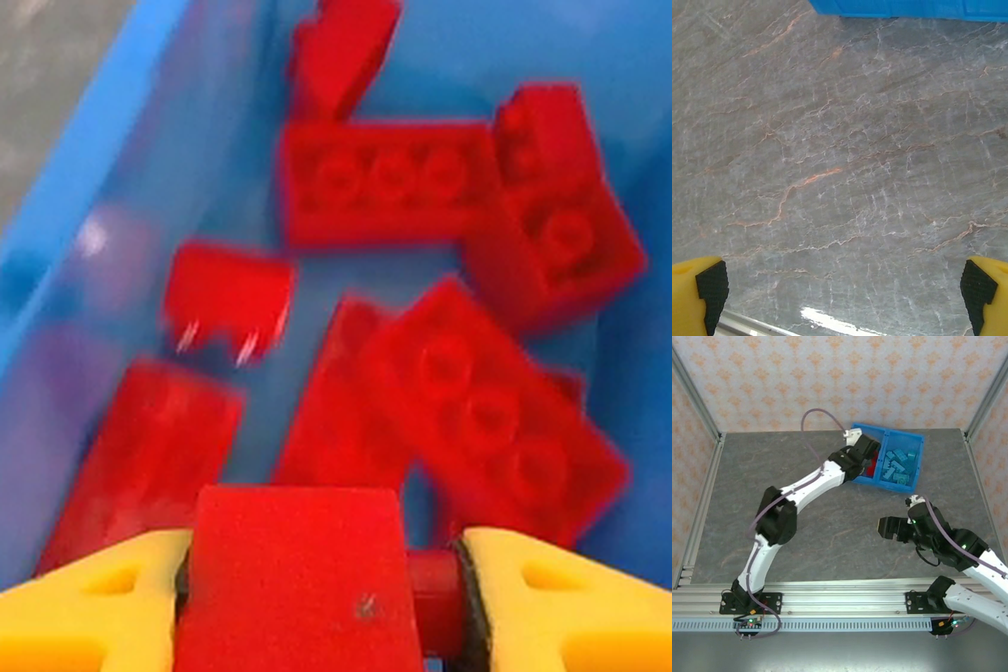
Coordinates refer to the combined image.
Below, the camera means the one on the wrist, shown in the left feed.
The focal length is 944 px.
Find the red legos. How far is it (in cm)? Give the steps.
Location: (484, 405)
Edges: (389, 324), (582, 532)
Size in pixels = √((582 - 389)² + (532 - 324)²) = 284 px
True size ≈ 6.7 cm
Distance from the camera = focal length · true size / size in pixels = 944 · 6.7 / 284 = 22.3 cm
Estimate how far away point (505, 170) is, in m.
0.28
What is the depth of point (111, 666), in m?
0.07
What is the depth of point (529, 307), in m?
0.26
